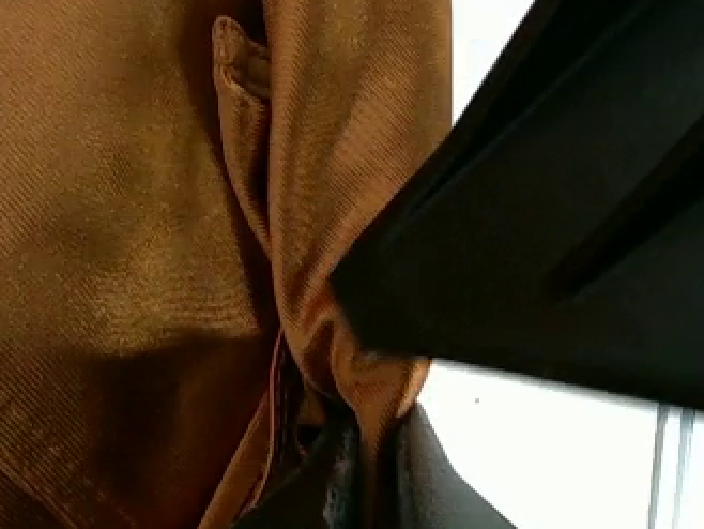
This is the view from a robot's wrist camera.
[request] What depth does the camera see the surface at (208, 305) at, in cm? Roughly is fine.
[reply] 13
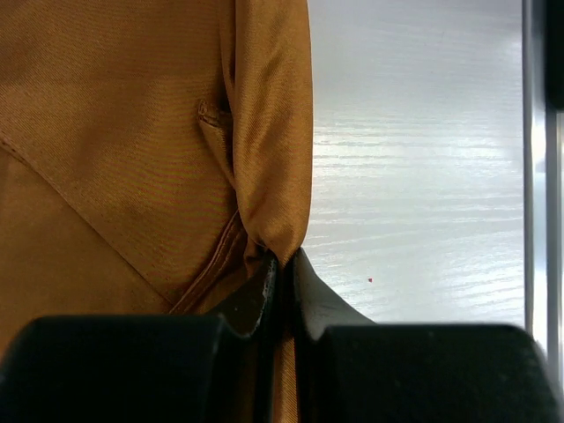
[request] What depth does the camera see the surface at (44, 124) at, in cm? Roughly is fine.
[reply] 13
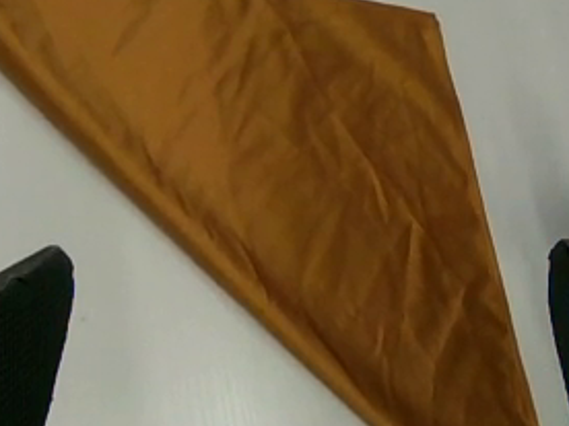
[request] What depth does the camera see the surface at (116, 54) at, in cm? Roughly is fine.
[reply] 48
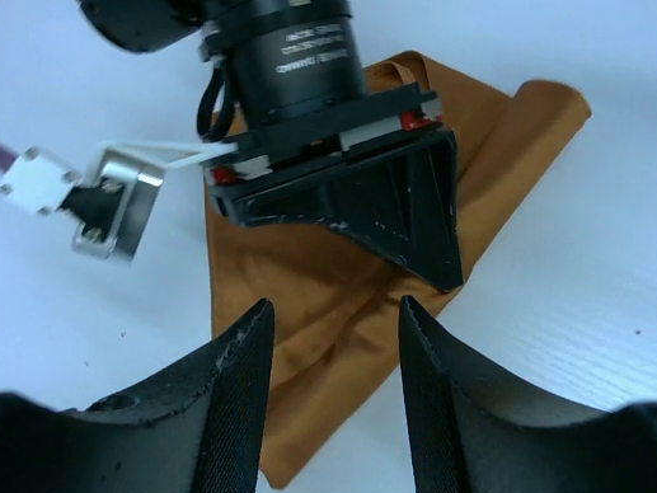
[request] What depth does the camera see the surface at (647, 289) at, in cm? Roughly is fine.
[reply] 24
